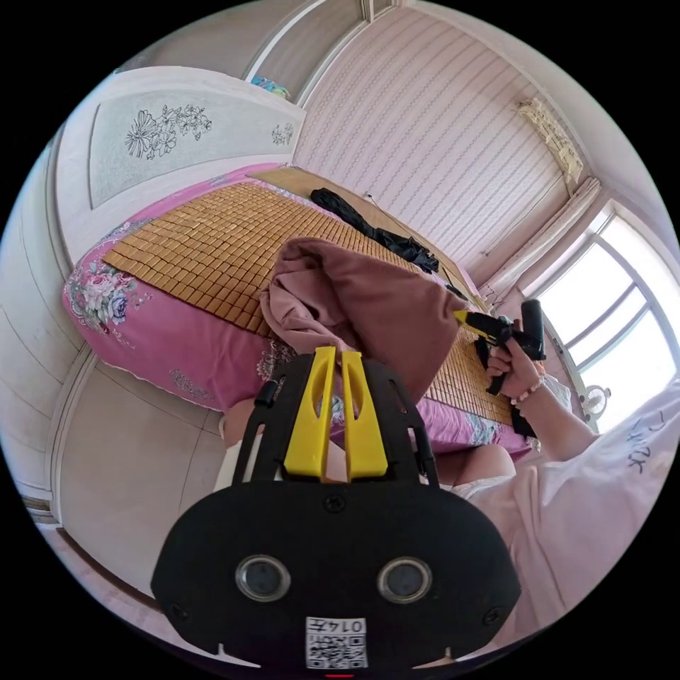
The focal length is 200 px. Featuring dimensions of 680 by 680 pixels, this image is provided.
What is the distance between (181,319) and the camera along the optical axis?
1.098 ft

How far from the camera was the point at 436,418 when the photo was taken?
0.504m

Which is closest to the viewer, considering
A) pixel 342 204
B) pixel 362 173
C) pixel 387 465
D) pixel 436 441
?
pixel 387 465

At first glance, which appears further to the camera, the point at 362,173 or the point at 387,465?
the point at 362,173

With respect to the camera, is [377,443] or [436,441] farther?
[436,441]

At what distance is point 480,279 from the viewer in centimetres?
219.1

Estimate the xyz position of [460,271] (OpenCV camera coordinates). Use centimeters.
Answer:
(130.8, -84.5, 190.9)

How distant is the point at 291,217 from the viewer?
73.4 cm

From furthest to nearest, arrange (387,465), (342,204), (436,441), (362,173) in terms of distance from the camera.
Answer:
(362,173), (342,204), (436,441), (387,465)

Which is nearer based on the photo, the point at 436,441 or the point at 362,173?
the point at 436,441

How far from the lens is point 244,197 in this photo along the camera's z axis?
669mm

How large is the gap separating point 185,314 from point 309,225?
644 mm

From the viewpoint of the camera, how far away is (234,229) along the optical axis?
521mm

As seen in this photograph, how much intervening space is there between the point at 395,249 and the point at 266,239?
784 millimetres

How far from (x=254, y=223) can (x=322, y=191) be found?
0.702 metres

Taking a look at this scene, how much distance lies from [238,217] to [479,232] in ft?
7.855

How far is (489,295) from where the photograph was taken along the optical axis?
2064mm

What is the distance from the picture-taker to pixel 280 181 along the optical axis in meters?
1.000

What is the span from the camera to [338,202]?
40.18 inches

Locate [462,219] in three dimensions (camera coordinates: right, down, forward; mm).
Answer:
(1285, -1378, 1670)

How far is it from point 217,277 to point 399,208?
2.014 meters

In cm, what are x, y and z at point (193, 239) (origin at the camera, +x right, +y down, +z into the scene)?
(-42.6, -30.7, 42.4)

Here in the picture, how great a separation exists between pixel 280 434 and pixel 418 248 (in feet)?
4.797
